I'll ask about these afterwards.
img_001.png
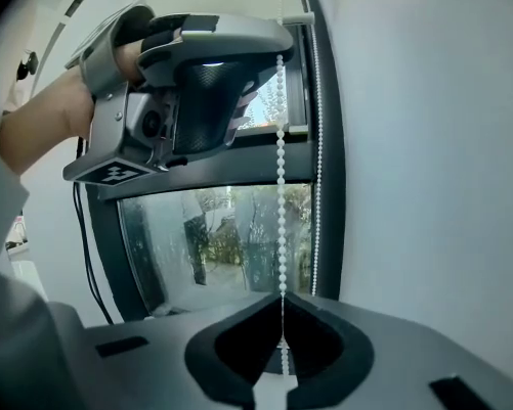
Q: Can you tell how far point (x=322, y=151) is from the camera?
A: 7.9 inches
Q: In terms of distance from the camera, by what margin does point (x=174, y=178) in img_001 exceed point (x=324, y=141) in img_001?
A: 5.6 inches
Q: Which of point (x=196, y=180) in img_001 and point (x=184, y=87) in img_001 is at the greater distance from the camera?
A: Point (x=196, y=180) in img_001
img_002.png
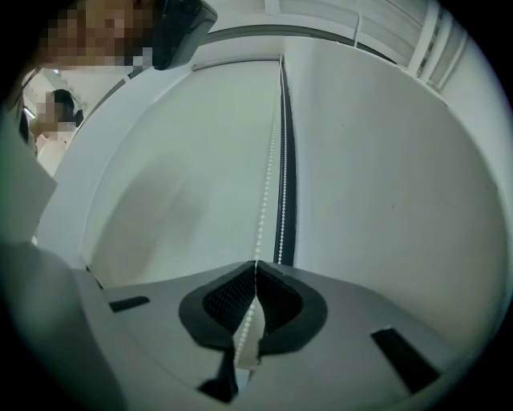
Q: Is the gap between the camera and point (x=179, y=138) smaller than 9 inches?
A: No
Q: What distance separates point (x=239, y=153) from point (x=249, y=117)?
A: 5.6 inches
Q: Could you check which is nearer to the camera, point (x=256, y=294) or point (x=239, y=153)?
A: Point (x=256, y=294)
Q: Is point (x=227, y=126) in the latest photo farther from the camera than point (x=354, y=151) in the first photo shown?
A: Yes
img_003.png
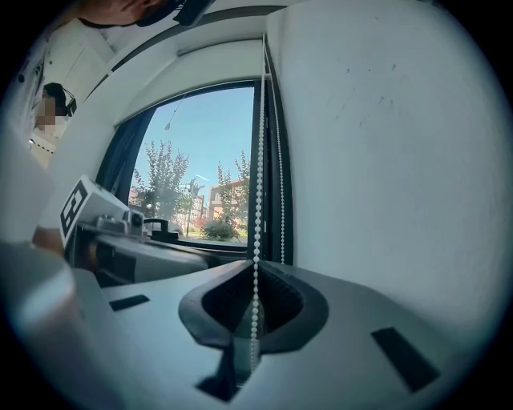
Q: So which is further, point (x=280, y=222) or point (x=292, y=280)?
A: Point (x=280, y=222)
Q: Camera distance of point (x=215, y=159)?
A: 15.2 inches
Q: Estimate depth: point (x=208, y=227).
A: 14.2 inches
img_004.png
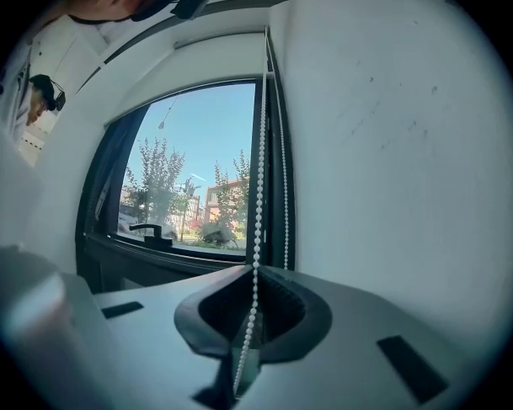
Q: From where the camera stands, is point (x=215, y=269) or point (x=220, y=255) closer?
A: Point (x=215, y=269)
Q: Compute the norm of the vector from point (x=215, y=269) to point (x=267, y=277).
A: 7.1 inches
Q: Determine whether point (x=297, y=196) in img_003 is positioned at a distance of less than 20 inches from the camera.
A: Yes
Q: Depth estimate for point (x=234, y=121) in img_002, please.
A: 12.0 inches
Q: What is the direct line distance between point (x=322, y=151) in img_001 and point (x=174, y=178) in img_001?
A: 12.3 inches
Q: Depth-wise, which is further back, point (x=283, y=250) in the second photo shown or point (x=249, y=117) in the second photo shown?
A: Point (x=249, y=117) in the second photo shown
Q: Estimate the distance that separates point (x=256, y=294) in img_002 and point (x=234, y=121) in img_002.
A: 15.2 inches
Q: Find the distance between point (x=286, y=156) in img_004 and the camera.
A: 8.7 inches
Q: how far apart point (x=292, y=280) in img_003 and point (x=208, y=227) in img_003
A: 13.4 inches
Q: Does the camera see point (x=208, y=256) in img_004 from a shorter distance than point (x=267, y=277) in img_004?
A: No
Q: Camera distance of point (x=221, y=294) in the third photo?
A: 2.5 inches
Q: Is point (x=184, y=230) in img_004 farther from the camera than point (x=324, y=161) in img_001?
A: Yes
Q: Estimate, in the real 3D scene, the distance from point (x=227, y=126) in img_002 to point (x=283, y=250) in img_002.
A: 13.2 inches
